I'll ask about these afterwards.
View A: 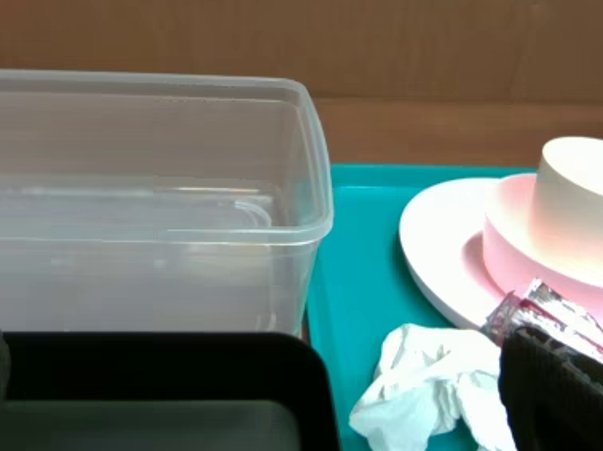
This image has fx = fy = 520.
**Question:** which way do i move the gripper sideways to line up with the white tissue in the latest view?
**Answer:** Right.

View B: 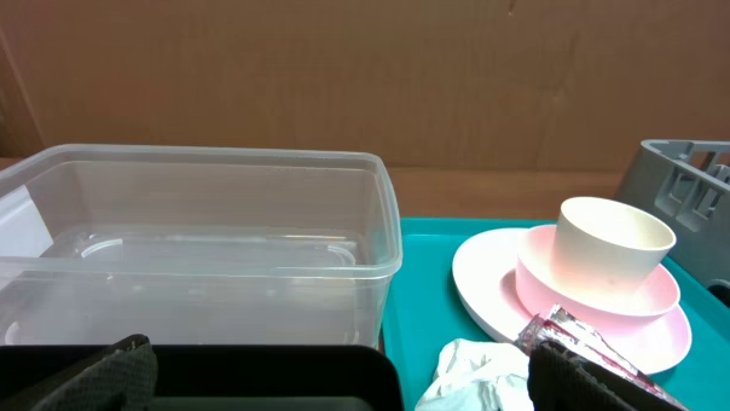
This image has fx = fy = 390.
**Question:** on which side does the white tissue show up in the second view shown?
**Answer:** Right.

